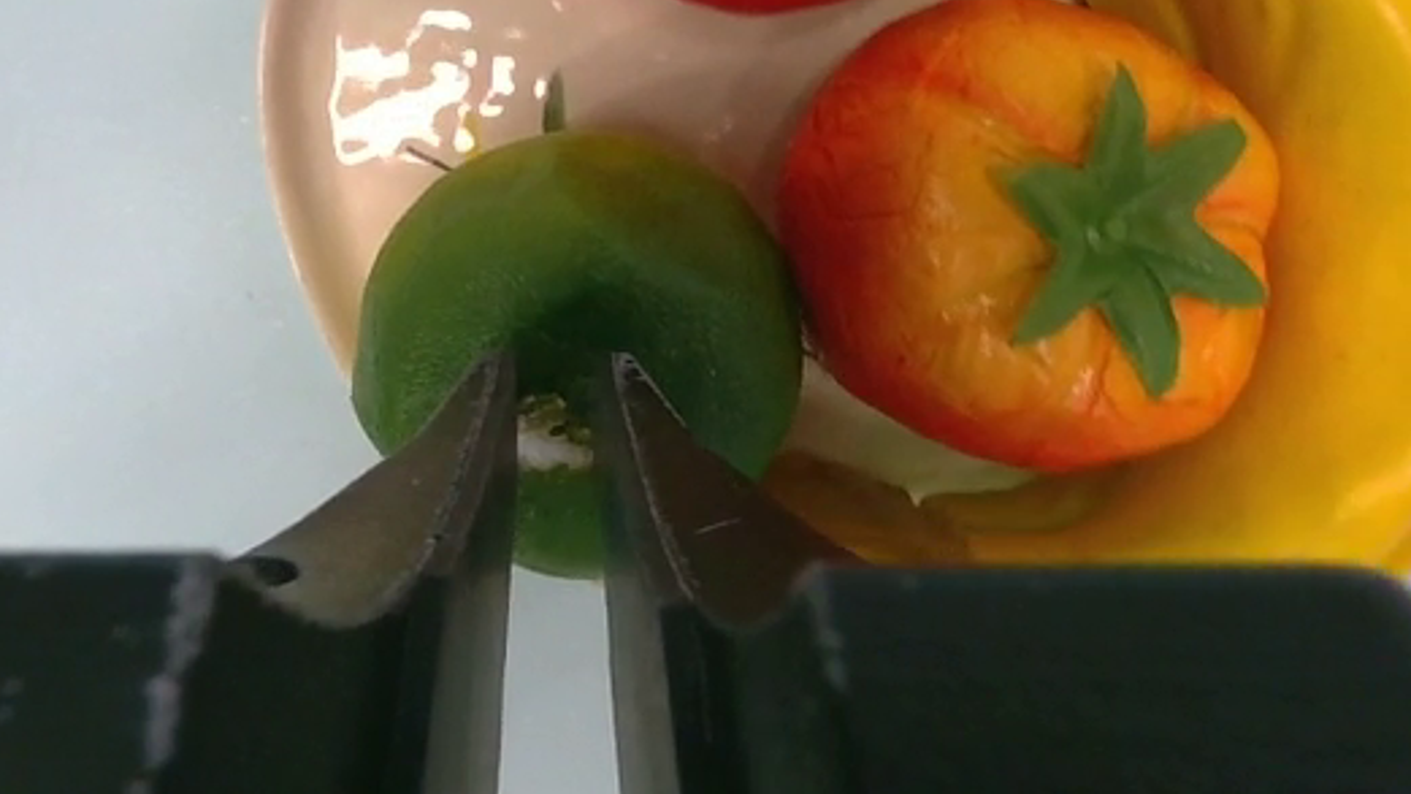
Scanning the image column by column from left to right, which do you reach first, the banana or the orange fruit located at <1014, 231>?
(A) the orange fruit (B) the banana
Answer: A
With y measured downward from the top of the image, whose center has the higher y number, the orange fruit located at <1014, 231> or the banana?
(A) the banana (B) the orange fruit
Answer: B
Packing a shelf left to right in the order shown in the photo, does the orange fruit located at <1014, 231> go in after or before the banana?
(A) after (B) before
Answer: B
Facing the lens head-on, would the beige plate located at <421, 1> be off to your right or left?
(A) left (B) right
Answer: B
